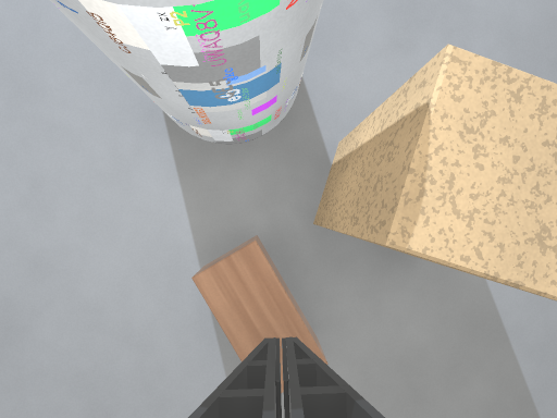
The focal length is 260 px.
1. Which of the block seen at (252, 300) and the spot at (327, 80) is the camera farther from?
the spot at (327, 80)
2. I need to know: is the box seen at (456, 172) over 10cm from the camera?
nope
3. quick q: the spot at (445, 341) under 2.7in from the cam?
nope
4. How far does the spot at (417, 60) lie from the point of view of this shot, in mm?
approx. 142mm
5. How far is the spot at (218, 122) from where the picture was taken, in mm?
approx. 99mm
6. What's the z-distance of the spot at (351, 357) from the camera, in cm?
approx. 14.0cm
